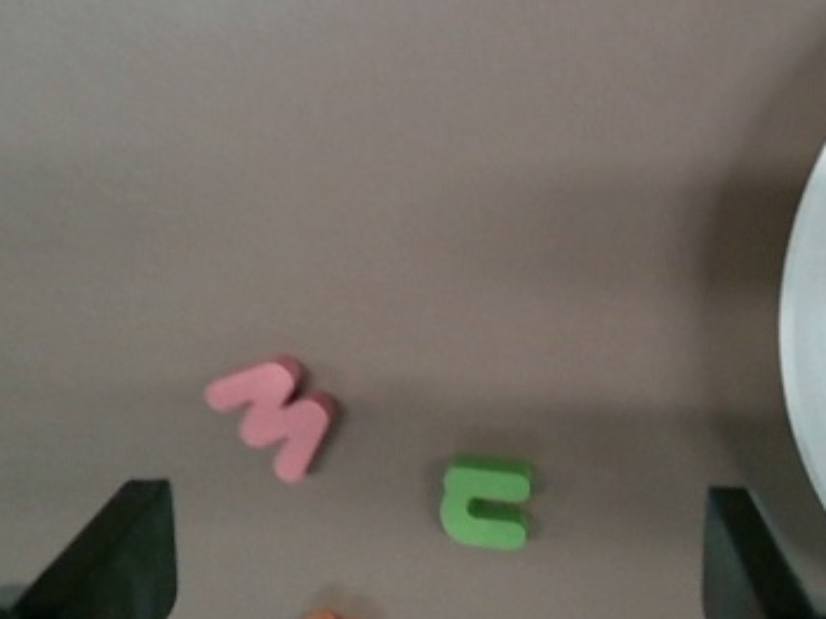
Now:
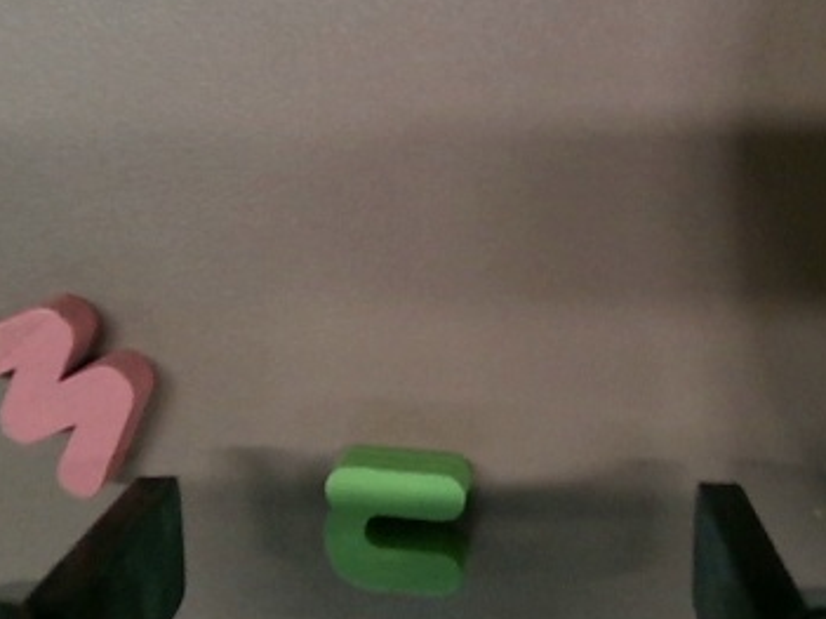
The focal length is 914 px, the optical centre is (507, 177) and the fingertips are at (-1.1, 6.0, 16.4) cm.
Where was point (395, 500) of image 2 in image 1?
[485, 487]
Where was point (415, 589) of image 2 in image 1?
[497, 544]
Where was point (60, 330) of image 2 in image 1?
[281, 376]
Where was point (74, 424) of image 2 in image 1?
[287, 436]
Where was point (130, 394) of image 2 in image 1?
[324, 417]
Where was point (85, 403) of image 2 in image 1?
[295, 423]
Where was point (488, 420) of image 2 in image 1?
[544, 437]
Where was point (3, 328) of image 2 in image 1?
[246, 374]
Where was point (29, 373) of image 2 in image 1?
[261, 403]
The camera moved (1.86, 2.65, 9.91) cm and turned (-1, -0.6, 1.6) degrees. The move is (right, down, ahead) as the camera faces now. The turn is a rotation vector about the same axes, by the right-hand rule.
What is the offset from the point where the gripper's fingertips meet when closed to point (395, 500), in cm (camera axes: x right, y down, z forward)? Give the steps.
In image 1: (485, 487)
Lens distortion: small
Without the rotation = (485, 487) rotated by (1, 0.6, -1.6) degrees = (503, 470)
Disparity in x = 503 − 395 = 108 px
Pixels from centre = 503 − 507 = -4 px
Depth = (focal length × move right − pixels from centre × move ahead) / disparity = (914 × 1.86 − (-4) × 9.91) / 108 = (1700.04 − (-39.64)) / 108 = 1739.68 / 108 = 16.1 cm
Right of the camera = (x − centre x) × depth / focal length = (395 − 507) × 16.1 / 914 = -2.0 cm
Down from the camera = (y − centre y) × depth / focal length = (500 − 177) × 16.1 / 914 = 5.7 cm
From the fingertips = (right, down, depth) − fingertips = (-2.0, 5.7, 16.1) − (-1.1, 6.0, 16.4) = (-0.9, -0.3, -0.3) cm
Would the fingertips close on that exact spot? yes
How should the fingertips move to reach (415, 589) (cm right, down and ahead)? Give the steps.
In image 1: (497, 544)
Lens distortion: small
Without the rotation = (497, 544) rotated by (1, 0.6, -1.6) degrees = (517, 526)
Disparity in x = 517 − 415 = 102 px
Pixels from centre = 517 − 507 = 10 px
Depth = (focal length × move right − pixels from centre × move ahead) / disparity = (914 × 1.86 − 10 × 9.91) / 102 = (1700.04 − 99.1) / 102 = 1600.94 / 102 = 15.7 cm
Right of the camera = (x − centre x) × depth / focal length = (415 − 507) × 15.7 / 914 = -1.6 cm
Down from the camera = (y − centre y) × depth / focal length = (589 − 177) × 15.7 / 914 = 7.1 cm
From the fingertips = (right, down, depth) − fingertips = (-1.6, 7.1, 15.7) − (-1.1, 6.0, 16.4) = (-0.5, 1.1, -0.7) cm
Would the fingertips close on that exact spot? maybe
